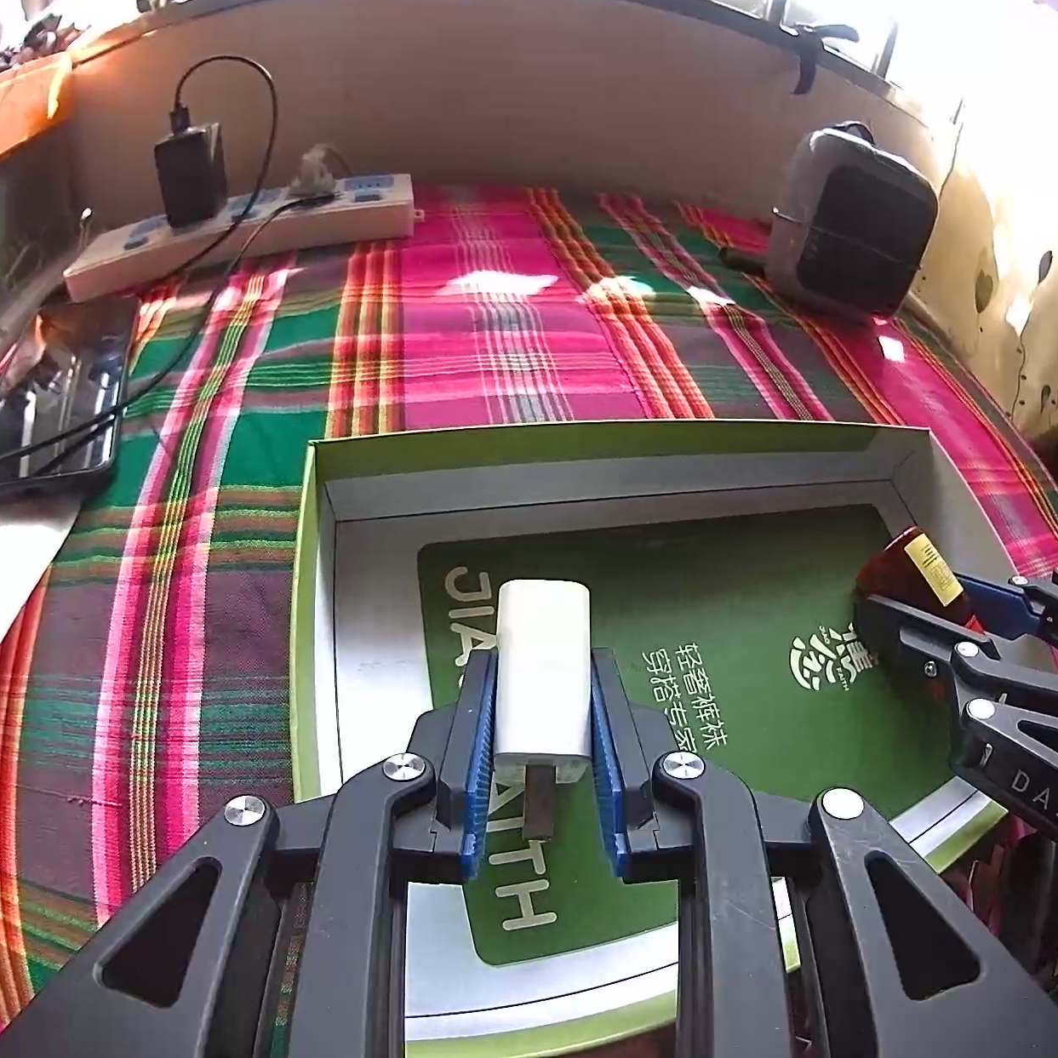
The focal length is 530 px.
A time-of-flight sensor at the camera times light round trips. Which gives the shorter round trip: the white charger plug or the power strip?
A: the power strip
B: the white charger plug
B

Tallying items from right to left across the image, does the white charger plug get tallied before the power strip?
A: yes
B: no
A

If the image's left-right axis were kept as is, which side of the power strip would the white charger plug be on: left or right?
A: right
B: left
A

